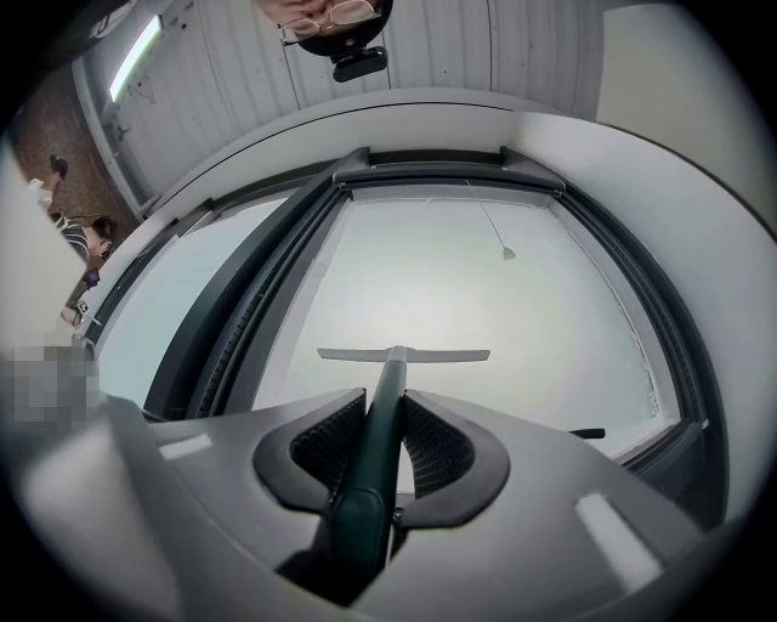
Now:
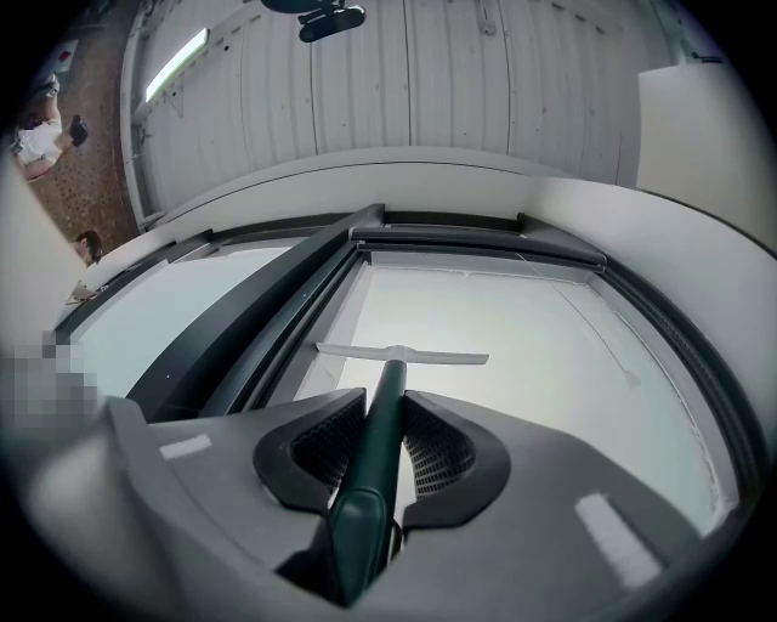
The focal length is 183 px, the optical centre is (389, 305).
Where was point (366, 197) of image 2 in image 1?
[351, 142]
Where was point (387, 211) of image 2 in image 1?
[373, 153]
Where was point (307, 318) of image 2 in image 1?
[308, 233]
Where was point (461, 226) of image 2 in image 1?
[444, 161]
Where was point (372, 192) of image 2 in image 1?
[357, 137]
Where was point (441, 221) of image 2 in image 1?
[424, 158]
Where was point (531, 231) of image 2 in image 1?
[510, 163]
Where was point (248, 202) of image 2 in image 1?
[241, 165]
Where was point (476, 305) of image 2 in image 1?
[427, 220]
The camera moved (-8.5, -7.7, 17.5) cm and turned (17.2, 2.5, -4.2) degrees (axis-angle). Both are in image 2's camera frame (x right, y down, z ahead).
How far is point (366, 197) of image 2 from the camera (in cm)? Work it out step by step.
Same point in image 1: (351, 142)
Lens distortion: too large to triangulate
Depth by eye ≈ 104.8 cm
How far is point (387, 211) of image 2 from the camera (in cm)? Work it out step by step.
Same point in image 1: (373, 153)
Lens distortion: too large to triangulate
Depth by eye ≈ 107.5 cm
